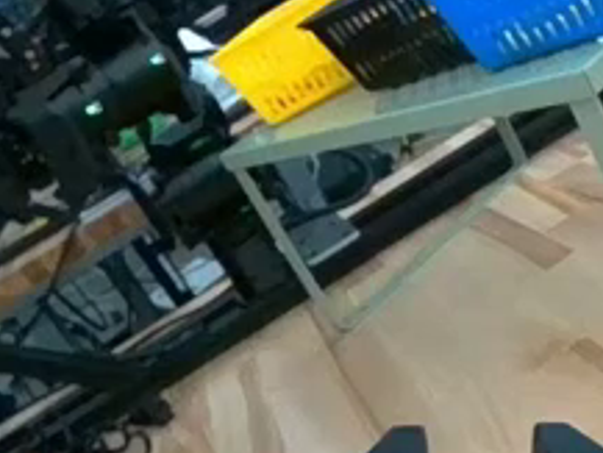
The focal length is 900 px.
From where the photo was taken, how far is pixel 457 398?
1.803 feet

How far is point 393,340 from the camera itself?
2.246 ft

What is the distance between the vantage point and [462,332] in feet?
2.07

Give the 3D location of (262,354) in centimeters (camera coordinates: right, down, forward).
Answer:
(-3.2, 11.1, 78.8)

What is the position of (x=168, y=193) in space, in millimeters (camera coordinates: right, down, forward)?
(-94, -23, 683)

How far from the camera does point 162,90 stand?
0.68 metres

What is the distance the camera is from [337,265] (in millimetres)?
839

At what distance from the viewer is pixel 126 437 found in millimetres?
784

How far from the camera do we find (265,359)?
77.6 cm

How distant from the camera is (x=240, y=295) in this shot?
819mm

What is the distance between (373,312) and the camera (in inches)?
29.99
